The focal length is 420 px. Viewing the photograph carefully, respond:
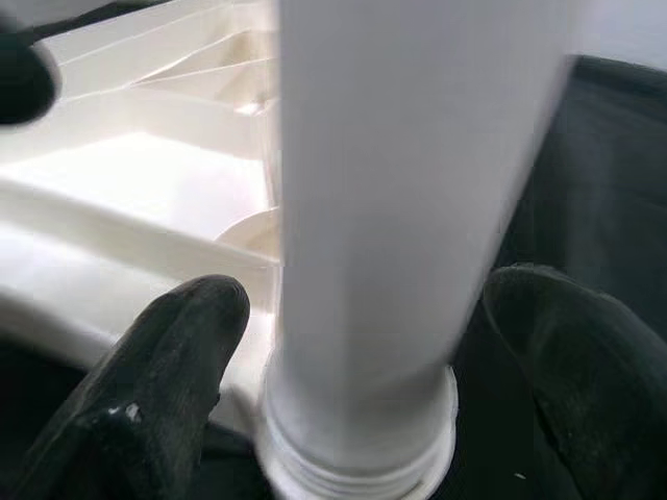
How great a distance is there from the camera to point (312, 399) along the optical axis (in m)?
0.085

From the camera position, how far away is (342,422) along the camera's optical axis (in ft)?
0.277

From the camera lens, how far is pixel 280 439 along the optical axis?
0.093 m

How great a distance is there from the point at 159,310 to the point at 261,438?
4.4 centimetres

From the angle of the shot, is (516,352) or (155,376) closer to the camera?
(155,376)

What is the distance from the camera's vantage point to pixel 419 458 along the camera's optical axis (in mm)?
90

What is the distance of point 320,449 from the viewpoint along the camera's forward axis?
3.46 inches

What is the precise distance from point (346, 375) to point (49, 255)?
6.38 inches

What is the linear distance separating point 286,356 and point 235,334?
12 millimetres

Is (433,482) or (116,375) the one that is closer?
(116,375)

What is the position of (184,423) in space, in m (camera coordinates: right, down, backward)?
(-0.023, 0.027, -0.064)

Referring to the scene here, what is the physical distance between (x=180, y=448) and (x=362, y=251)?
0.132 ft

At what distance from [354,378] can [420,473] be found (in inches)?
1.37

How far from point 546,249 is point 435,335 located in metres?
0.185

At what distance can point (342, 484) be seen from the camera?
8.7cm

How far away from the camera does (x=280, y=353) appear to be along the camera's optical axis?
8.9cm

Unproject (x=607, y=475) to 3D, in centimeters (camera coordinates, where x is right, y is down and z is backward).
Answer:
(4.1, 3.5, -6.4)

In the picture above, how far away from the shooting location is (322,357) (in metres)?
0.075

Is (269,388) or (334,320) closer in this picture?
(334,320)

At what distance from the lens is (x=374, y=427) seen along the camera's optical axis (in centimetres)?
8.2

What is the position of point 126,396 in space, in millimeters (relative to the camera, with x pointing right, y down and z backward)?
(-28, 21, -57)
